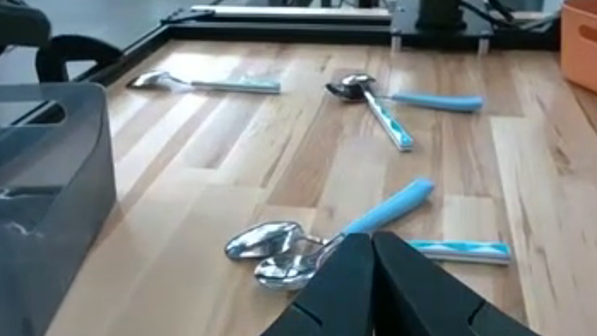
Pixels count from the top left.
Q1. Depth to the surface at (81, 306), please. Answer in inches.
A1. about 13 in

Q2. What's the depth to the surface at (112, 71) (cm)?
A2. about 63 cm

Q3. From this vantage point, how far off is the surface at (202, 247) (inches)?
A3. about 14 in

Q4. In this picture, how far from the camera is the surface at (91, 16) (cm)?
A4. about 385 cm

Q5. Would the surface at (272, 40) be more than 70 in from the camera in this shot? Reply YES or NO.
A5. NO

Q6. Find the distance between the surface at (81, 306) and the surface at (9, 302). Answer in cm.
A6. about 4 cm

